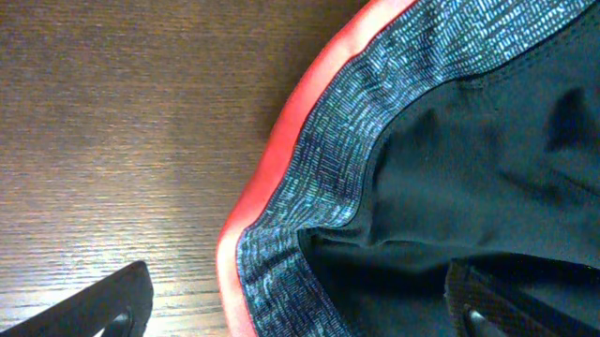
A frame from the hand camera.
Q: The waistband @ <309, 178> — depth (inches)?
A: Approx. 4.1 inches.
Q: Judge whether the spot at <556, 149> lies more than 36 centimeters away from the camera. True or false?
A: False.
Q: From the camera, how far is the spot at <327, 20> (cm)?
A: Approx. 13.7 centimeters.
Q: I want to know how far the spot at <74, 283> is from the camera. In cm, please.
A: Approx. 15.0 centimeters.
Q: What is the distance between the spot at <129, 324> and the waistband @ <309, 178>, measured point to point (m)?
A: Approx. 0.068 meters.
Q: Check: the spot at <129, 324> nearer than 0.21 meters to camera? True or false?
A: True.
